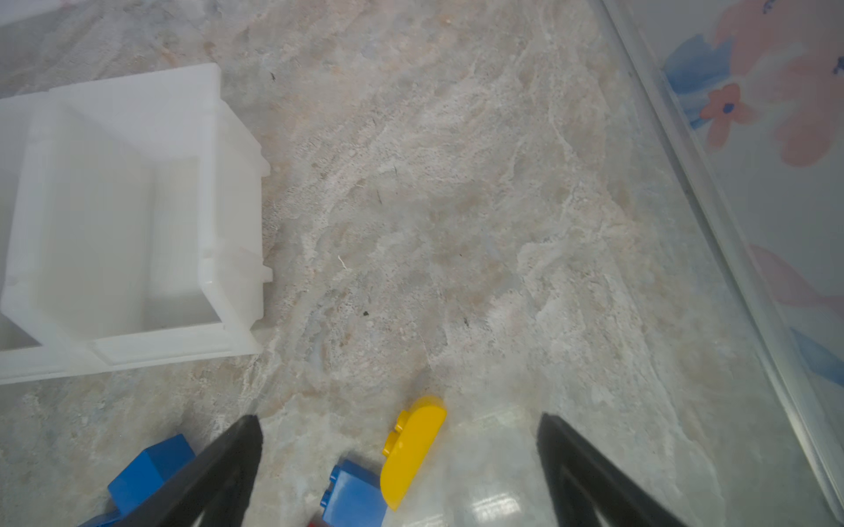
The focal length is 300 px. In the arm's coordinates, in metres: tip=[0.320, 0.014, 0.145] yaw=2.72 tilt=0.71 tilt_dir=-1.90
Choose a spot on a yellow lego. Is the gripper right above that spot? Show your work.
Yellow lego: pixel (417, 423)
Going straight down, the gripper lands at: (411, 379)
Gap right in the picture ≈ 0.005 m
Gap up in the picture ≈ -0.021 m
Picture right, in the arm's axes = (cos(yaw), sin(yaw)) = (cos(2.72), sin(2.72)) = (-0.912, 0.409)
Picture up, in the arm's axes = (-sin(yaw), cos(yaw)) = (-0.409, -0.912)
Move = gap right · picture right + gap up · picture up = 0.005 · (-0.912, 0.409) + (-0.021) · (-0.409, -0.912) = (0.004, 0.021) m
Target = tip + move = (0.320, 0.014) + (0.004, 0.021) = (0.324, 0.035) m
Distance to move = √(0.004² + 0.021²) = 0.021 m
Lined up (within 0.02 m)? 0.021 ≥ 0.02, so no
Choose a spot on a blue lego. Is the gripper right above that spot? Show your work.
Blue lego: pixel (353, 502)
Going straight down, the gripper lands at: (411, 379)
Gap right in the picture ≈ -0.040 m
Gap up in the picture ≈ -0.072 m
Picture right, in the arm's axes = (cos(yaw), sin(yaw)) = (cos(2.72), sin(2.72)) = (-0.912, 0.409)
Picture up, in the arm's axes = (-sin(yaw), cos(yaw)) = (-0.409, -0.912)
Move = gap right · picture right + gap up · picture up = -0.040 · (-0.912, 0.409) + (-0.072) · (-0.409, -0.912) = (0.066, 0.049) m
Target = tip + move = (0.320, 0.014) + (0.066, 0.049) = (0.386, 0.063) m
Distance to move = √(0.066² + 0.049²) = 0.082 m
Lined up (within 0.02 m)? 0.082 ≥ 0.02, so no
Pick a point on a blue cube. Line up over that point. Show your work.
Blue cube: pixel (159, 462)
Going straight down, the gripper lands at: (411, 379)
Gap right in the picture ≈ -0.170 m
Gap up in the picture ≈ -0.047 m
Picture right, in the arm's axes = (cos(yaw), sin(yaw)) = (cos(2.72), sin(2.72)) = (-0.912, 0.409)
Picture up, in the arm's axes = (-sin(yaw), cos(yaw)) = (-0.409, -0.912)
Move = gap right · picture right + gap up · picture up = -0.170 · (-0.912, 0.409) + (-0.047) · (-0.409, -0.912) = (0.174, -0.027) m
Target = tip + move = (0.320, 0.014) + (0.174, -0.027) = (0.494, -0.013) m
Distance to move = √(0.174² + (-0.027)²) = 0.176 m
Lined up before the move (within 0.02 m)? 0.176 ≥ 0.02, so no
